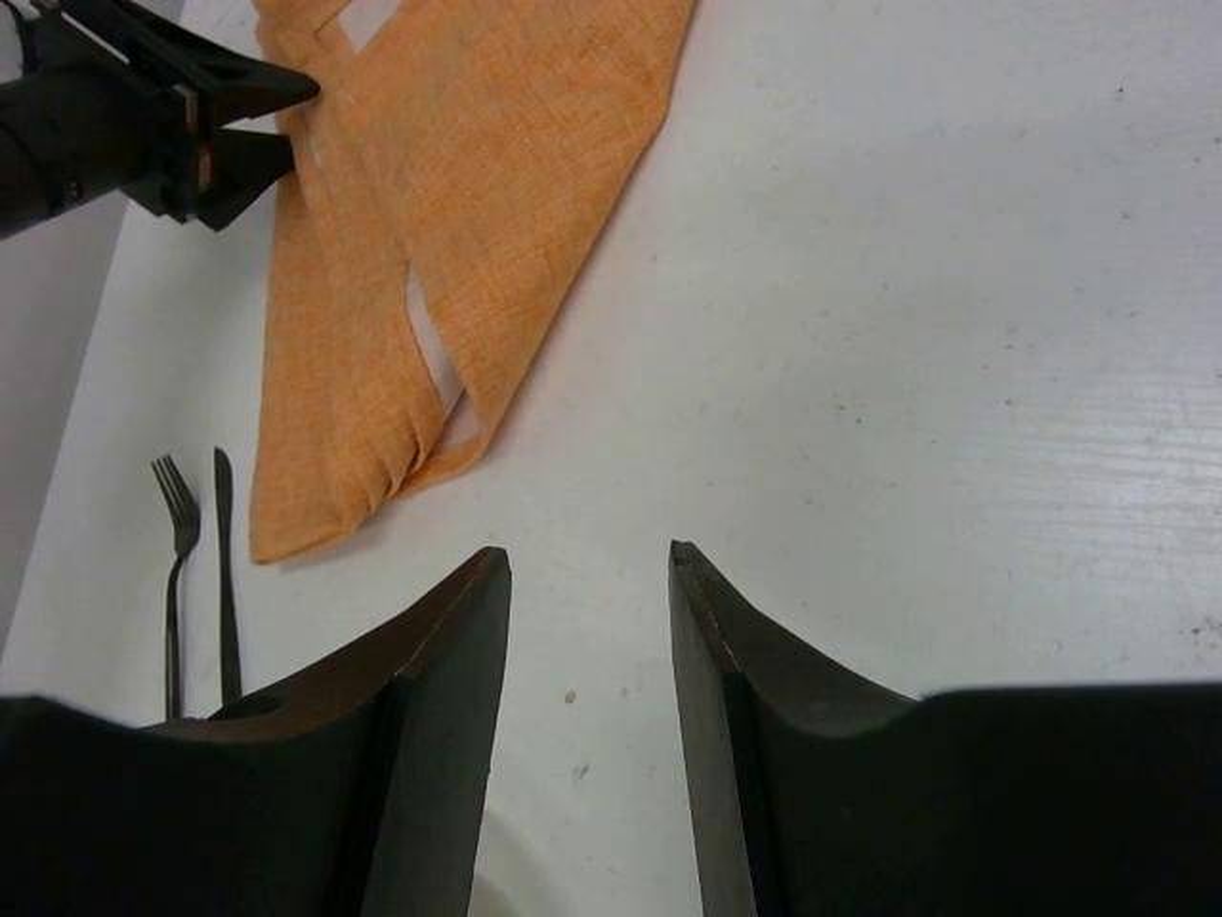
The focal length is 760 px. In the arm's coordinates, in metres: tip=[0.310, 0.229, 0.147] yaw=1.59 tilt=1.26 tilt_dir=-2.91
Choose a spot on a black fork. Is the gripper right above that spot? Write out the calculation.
Black fork: pixel (184, 511)
Spot straight below the gripper: (797, 617)
Gap right in the picture ≈ -0.374 m
Gap up in the picture ≈ 0.090 m
Picture right, in the arm's axes = (cos(yaw), sin(yaw)) = (cos(1.59), sin(1.59)) = (-0.019, 1.000)
Picture up, in the arm's axes = (-sin(yaw), cos(yaw)) = (-1.000, -0.019)
Move = gap right × picture right + gap up × picture up = -0.374 × (-0.019, 1.000) + 0.090 × (-1.000, -0.019) = (-0.083, -0.376) m
New position = tip + move = (0.310, 0.229) + (-0.083, -0.376) = (0.227, -0.147) m
Distance to move = √((-0.083)² + (-0.376)²) = 0.385 m
Lined up (within 0.02 m)? 0.385 ≥ 0.02, so no
